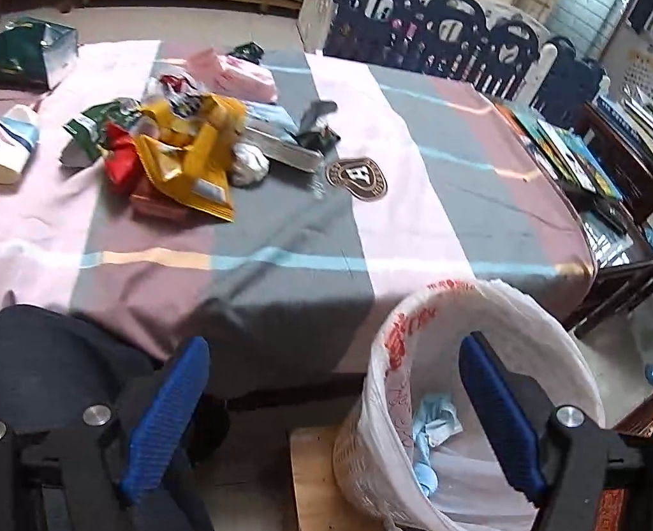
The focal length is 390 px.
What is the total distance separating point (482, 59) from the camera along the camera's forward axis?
166.4cm

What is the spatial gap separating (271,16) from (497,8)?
1.56 m

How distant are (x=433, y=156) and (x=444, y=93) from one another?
0.28 m

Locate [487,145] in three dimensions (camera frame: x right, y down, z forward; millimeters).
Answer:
(289, -211, 636)

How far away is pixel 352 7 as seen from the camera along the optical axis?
4.568 ft

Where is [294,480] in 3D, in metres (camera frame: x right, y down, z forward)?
(-0.042, 0.287, 0.466)

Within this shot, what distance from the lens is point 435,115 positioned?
64.8 cm

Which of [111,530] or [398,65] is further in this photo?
[398,65]

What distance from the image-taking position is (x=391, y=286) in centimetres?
37.7

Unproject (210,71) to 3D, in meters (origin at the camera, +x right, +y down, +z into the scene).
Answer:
(-0.147, -0.240, 0.433)

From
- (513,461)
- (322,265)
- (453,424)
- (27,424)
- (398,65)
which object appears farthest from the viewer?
(398,65)

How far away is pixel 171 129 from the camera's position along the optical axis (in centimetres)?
32.2

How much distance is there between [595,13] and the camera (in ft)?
6.17

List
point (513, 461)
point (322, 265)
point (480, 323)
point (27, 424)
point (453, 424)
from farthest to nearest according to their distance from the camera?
1. point (453, 424)
2. point (480, 323)
3. point (322, 265)
4. point (27, 424)
5. point (513, 461)

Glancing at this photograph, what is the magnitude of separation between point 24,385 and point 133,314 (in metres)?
0.13

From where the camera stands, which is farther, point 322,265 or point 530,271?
point 530,271

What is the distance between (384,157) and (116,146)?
34.0 centimetres

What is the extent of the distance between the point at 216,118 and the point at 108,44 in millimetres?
425

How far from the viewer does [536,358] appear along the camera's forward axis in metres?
0.41

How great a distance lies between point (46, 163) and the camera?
1.132 feet

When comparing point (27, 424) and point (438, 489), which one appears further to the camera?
point (438, 489)

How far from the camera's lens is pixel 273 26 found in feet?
6.47

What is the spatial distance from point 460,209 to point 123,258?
0.40 meters
